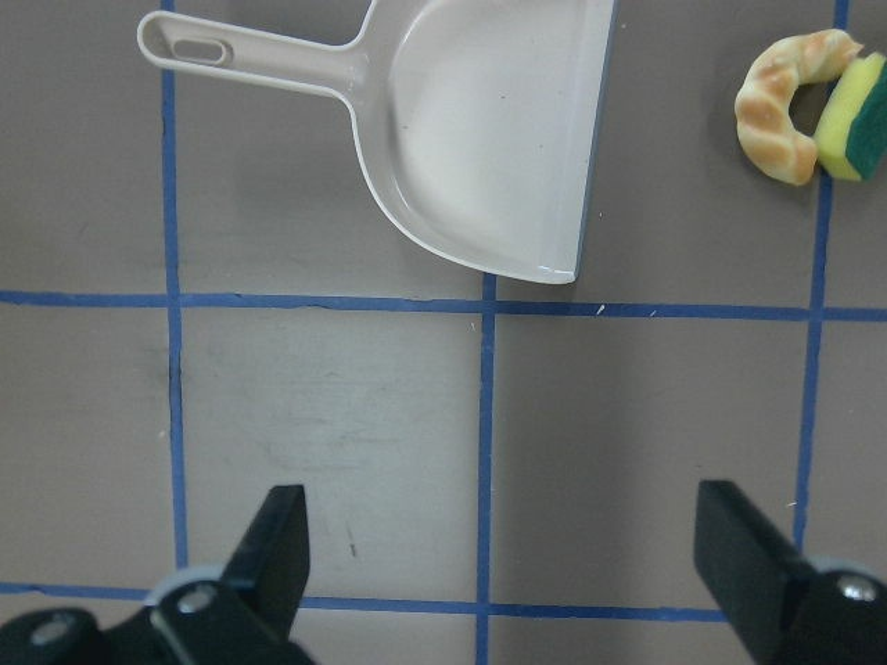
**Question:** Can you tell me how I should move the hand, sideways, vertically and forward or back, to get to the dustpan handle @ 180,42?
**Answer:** 191 mm to the left, 166 mm up and 284 mm forward from the fingertips.

